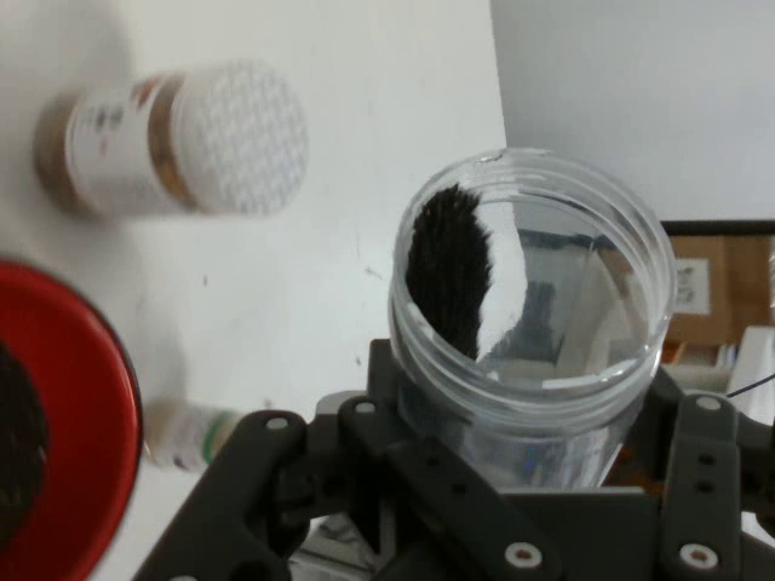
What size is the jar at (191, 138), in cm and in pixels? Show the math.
Physical span ~ 12.7 cm
Edge pixels: (35, 141), (306, 137)
Span in pixels = sqrt((306 - 35)**2 + (141 - 137)**2) = 271 px
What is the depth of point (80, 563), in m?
0.32
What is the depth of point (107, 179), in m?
0.32
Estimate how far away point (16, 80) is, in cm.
33.9
